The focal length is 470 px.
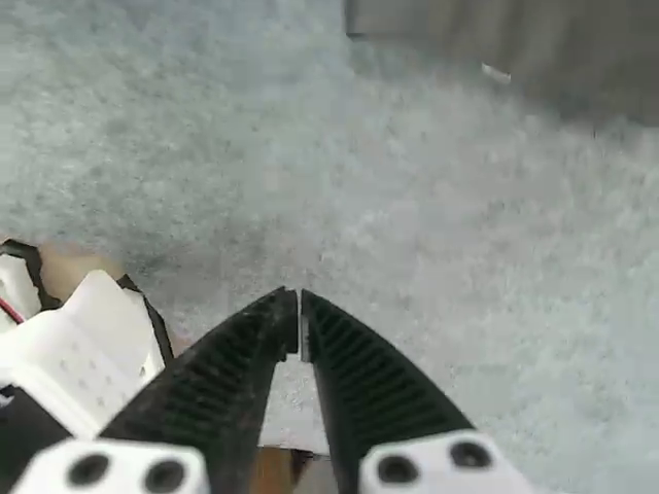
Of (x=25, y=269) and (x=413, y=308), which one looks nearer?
(x=25, y=269)

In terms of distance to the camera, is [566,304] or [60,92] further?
[566,304]

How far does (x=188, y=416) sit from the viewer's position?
87mm

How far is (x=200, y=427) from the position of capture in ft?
0.276

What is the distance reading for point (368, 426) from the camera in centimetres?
8.6

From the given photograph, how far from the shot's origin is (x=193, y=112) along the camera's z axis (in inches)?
8.07

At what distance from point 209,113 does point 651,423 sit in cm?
34.7

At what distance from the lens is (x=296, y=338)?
134mm

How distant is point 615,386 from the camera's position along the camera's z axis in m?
0.301

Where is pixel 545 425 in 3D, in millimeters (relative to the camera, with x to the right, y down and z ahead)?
(144, 120, 305)

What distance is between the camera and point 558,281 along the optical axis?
0.266 meters

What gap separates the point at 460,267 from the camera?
0.253 metres

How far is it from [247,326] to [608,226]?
22.7 centimetres

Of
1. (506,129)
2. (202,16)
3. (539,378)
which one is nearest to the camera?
(202,16)

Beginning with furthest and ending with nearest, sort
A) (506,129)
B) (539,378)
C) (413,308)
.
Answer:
1. (539,378)
2. (413,308)
3. (506,129)

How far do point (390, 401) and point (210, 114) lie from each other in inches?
6.18

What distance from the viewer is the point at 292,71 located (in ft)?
0.672

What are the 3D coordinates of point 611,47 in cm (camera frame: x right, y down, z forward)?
(13.0, -8.8, 21.2)

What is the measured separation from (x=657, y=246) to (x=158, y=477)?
292mm

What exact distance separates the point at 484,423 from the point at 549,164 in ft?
0.542

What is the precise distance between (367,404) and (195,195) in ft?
0.502

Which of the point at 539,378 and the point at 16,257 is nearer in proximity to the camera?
the point at 16,257

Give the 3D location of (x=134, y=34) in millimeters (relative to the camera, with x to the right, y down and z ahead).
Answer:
(-77, -84, 191)
